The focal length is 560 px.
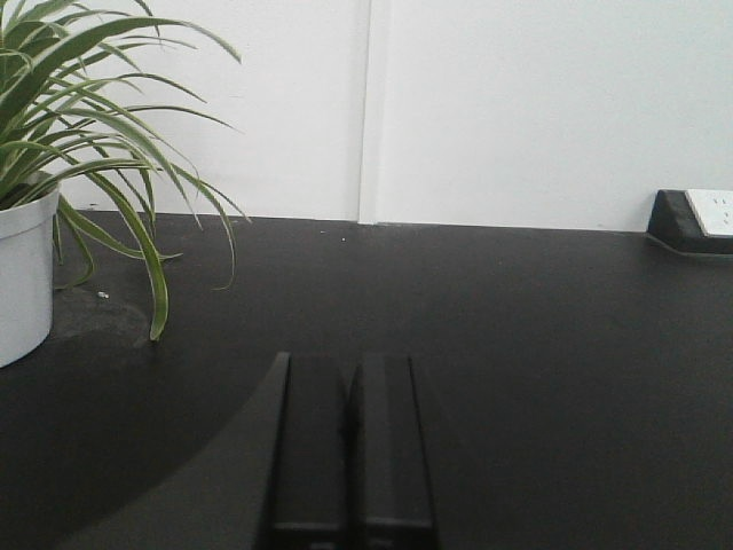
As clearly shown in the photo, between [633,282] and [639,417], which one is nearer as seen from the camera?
[639,417]

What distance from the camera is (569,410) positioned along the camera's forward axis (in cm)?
42.7

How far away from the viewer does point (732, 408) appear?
439 millimetres

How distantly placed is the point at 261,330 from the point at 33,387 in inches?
7.20

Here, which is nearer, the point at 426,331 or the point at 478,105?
the point at 426,331

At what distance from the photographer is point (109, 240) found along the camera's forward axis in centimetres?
62.2

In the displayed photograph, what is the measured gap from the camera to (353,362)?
47.7 cm

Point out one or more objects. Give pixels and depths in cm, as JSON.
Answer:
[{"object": "potted plant", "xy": [23, 275], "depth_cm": 42.7}]

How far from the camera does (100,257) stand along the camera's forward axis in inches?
25.57

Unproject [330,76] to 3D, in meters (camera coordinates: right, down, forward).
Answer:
(-0.032, -0.234, 0.766)

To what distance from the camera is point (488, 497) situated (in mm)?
77

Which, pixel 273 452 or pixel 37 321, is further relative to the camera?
pixel 37 321

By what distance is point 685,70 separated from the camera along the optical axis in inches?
31.56

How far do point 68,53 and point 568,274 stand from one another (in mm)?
568

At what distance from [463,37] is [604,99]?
0.22m

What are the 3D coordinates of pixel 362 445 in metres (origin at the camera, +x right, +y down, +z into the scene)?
(0.001, 0.030, 0.087)

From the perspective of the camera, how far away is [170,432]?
0.38 metres

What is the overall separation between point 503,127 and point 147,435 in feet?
2.07
